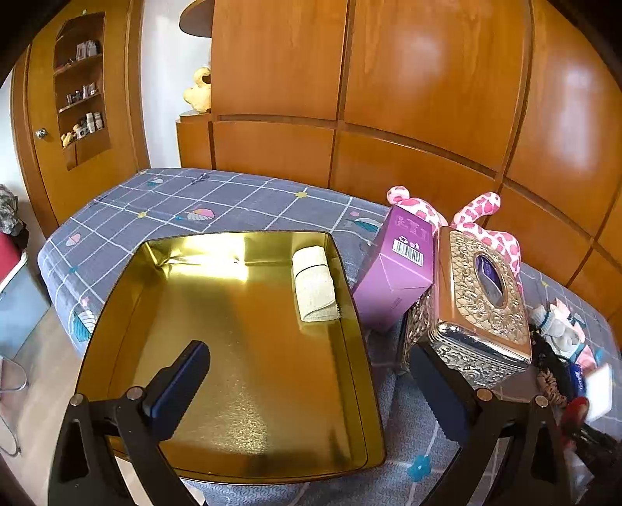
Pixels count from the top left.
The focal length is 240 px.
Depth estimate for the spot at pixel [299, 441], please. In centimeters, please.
approx. 17.7 cm
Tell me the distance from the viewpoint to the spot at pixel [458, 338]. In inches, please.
approx. 6.1 in
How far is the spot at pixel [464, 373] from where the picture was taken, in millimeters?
approx. 171 mm
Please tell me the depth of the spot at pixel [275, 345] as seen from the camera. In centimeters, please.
approx. 25.1 cm
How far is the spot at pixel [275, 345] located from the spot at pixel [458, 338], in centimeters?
approx. 18.3 cm
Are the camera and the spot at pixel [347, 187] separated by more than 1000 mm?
no
